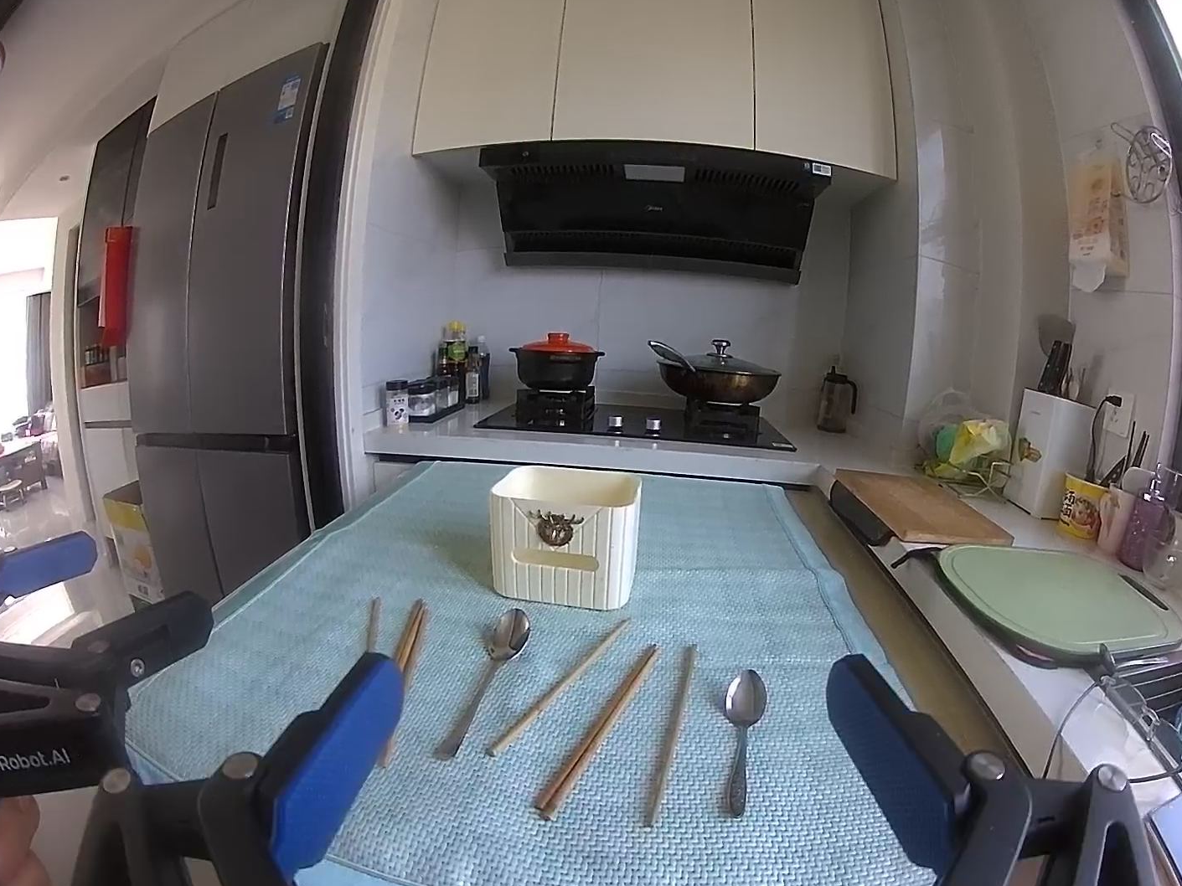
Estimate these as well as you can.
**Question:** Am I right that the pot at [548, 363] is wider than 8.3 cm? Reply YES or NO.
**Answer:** YES

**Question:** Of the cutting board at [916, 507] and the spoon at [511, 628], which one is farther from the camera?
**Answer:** The cutting board is further.

